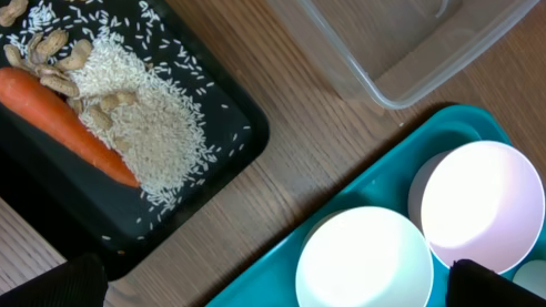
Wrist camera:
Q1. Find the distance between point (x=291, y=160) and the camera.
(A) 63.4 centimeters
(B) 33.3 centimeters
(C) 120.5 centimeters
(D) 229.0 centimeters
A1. (B)

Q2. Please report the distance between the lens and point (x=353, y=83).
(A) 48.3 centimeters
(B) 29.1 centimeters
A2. (B)

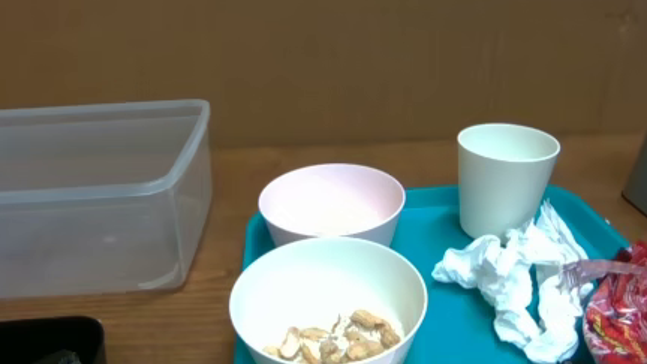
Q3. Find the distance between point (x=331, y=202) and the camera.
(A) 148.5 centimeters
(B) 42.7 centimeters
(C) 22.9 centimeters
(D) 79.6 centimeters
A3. (B)

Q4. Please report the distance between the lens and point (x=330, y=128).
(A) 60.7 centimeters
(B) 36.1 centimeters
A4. (A)

